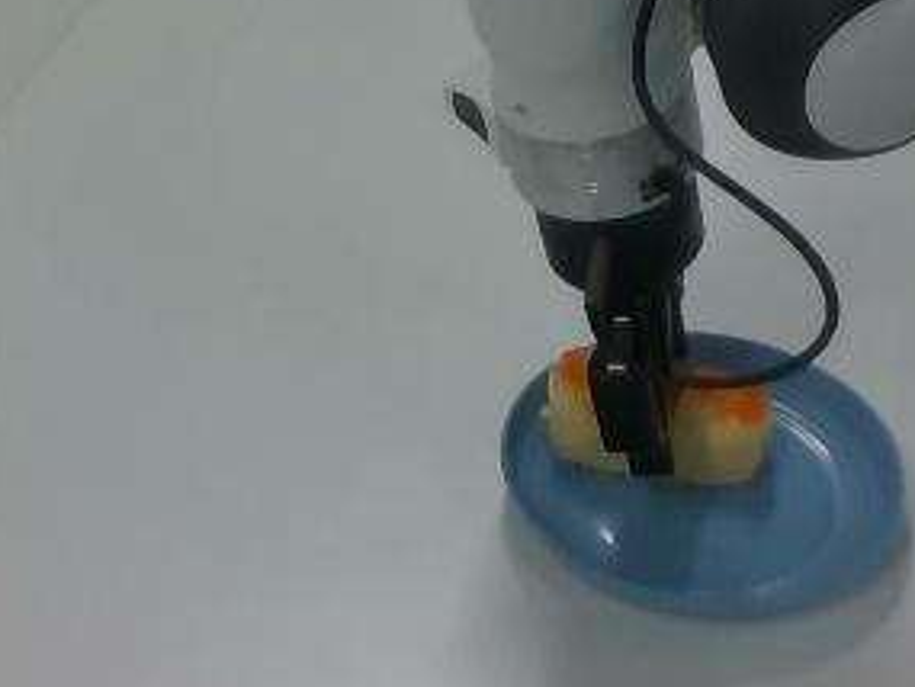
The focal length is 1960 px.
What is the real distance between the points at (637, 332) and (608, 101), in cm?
13.7
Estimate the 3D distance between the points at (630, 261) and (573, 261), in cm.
2.7
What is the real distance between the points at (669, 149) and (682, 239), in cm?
6.0
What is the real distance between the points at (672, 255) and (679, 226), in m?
0.015
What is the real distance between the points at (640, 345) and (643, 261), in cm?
4.8
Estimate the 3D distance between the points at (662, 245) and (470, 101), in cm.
10.8
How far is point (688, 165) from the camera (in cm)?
85.0
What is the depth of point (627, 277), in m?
0.881
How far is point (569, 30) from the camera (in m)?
0.784
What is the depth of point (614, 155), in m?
0.826
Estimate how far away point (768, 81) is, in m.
0.723
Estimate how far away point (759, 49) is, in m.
0.721
